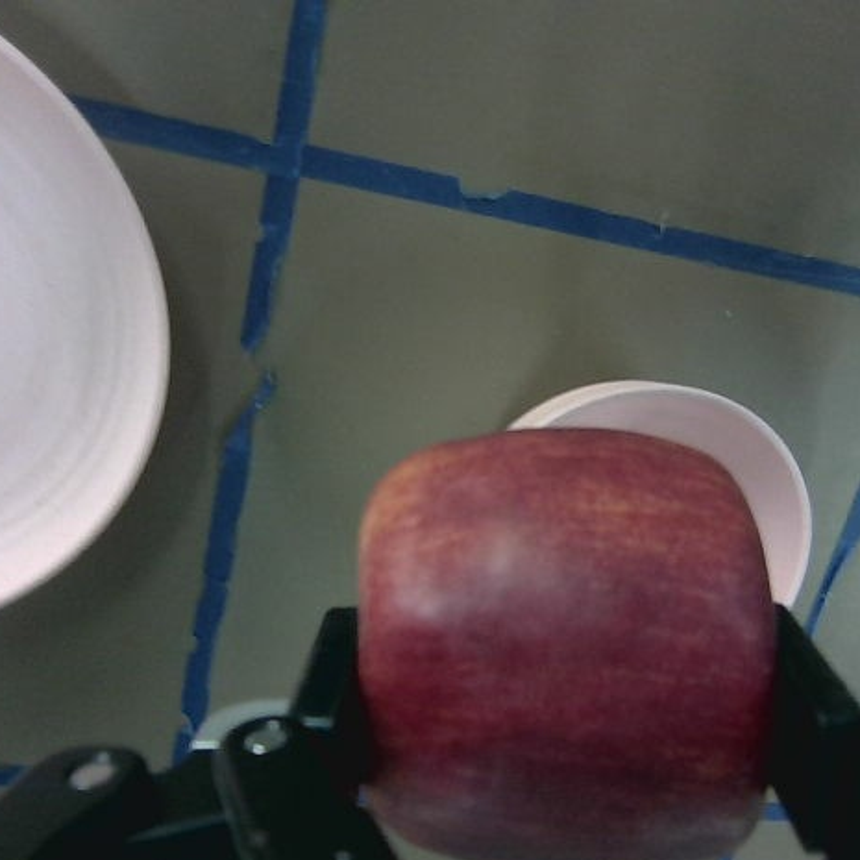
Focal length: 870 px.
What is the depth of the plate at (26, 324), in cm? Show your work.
Real size ~ 15.2 cm
Opposite edges: (26, 60), (26, 590)
Size in pixels = 590 - 60 = 530 px
Distance from the camera = focal length * real size / size in pixels = 870 * 15.2 / 530 = 25.0 cm
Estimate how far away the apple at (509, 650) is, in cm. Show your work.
Real size ~ 6.3 cm
Opposite edges: (359, 650), (774, 650)
Size in pixels = 774 - 359 = 415 px
Distance from the camera = focal length * real size / size in pixels = 870 * 6.3 / 415 = 13.2 cm
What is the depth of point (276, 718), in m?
0.114
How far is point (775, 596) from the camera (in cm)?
29.3
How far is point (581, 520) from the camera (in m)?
0.133
